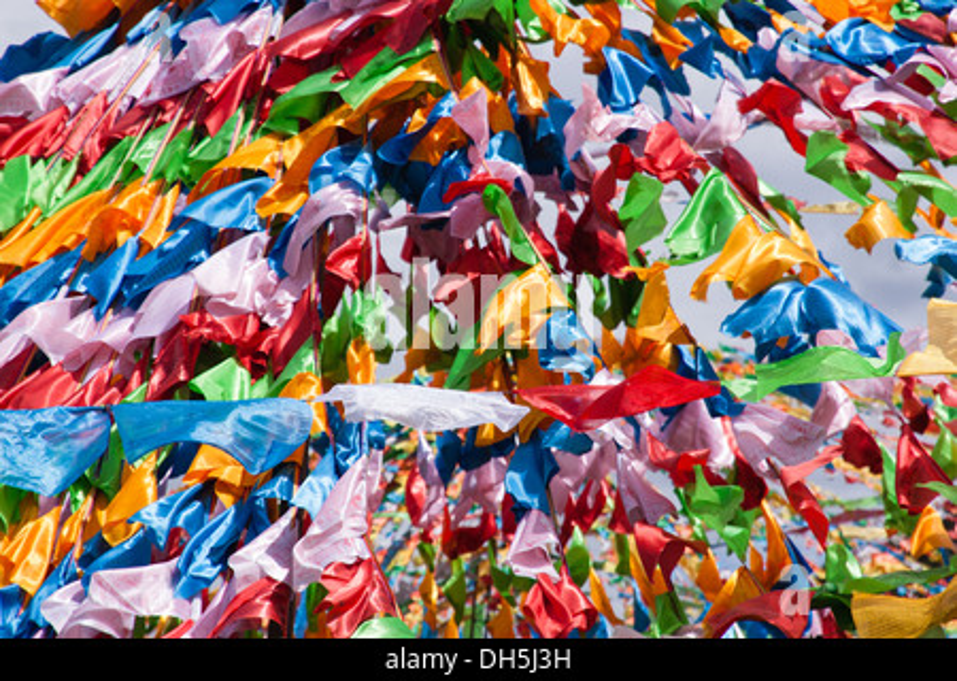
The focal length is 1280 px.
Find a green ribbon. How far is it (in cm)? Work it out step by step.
Location: (817, 369)
Opposite edges: (726, 386), (904, 352)
Span in pixels = √((904 − 726)² + (386 − 352)²) = 181 px
Real span ≈ 27.0 cm
Distance = focal length × real span ÷ span in pixels = 1280 × 27.0 ÷ 181 = 190.9 cm
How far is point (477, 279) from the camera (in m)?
2.350
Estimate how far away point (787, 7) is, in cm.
253.3
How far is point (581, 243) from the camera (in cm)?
237.2
